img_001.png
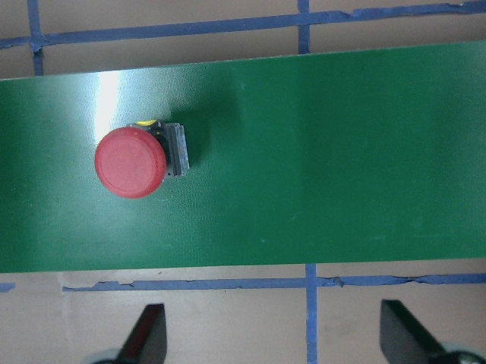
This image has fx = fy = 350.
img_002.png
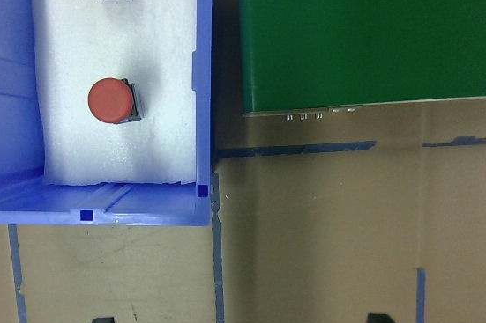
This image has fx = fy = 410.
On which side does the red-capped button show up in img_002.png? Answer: left
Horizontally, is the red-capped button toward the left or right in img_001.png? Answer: left
